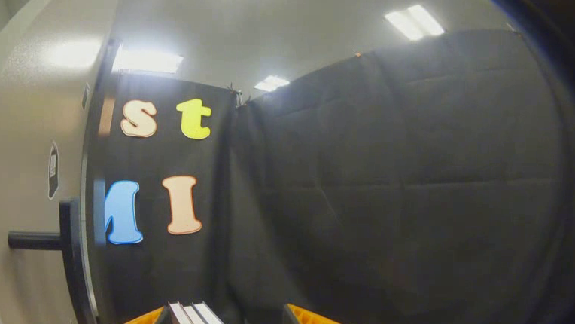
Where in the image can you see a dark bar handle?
[43,241]

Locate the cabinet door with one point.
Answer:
[25,173]

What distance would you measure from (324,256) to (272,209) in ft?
1.14

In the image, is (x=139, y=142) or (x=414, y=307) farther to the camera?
(x=139, y=142)

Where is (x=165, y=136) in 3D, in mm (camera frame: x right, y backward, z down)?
(-613, -1164, -170)

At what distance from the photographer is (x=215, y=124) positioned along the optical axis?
1354 millimetres

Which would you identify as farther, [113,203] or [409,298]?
[113,203]

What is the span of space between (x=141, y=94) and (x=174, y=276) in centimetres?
111.9

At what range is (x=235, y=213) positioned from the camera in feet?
3.89

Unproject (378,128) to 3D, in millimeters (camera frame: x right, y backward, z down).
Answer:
(302, -775, -135)

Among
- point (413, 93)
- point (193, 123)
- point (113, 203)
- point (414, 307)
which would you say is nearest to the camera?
point (414, 307)

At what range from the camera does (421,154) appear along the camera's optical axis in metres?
0.66

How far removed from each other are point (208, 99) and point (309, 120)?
0.70 meters

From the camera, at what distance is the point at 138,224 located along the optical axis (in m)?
0.95

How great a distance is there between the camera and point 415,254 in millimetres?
601

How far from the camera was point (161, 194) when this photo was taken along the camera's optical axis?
1.07 metres

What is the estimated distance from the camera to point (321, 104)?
97.5 cm

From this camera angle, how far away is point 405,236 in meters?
0.64

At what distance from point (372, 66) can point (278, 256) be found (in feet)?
3.12
